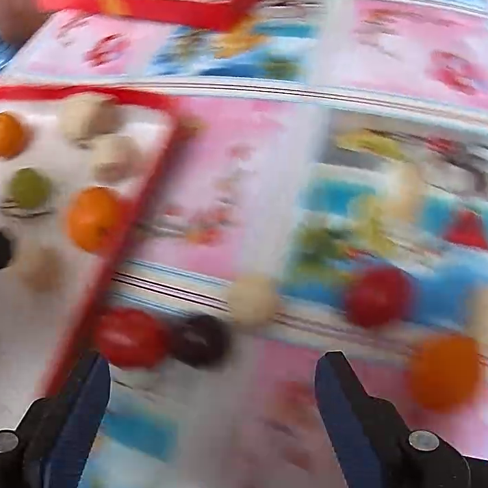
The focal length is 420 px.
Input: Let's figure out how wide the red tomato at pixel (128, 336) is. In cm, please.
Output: 3.5cm.
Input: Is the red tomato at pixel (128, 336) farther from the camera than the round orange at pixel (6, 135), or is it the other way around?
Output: The round orange.
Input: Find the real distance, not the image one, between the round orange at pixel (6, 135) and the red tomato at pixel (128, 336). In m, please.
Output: 0.186m.
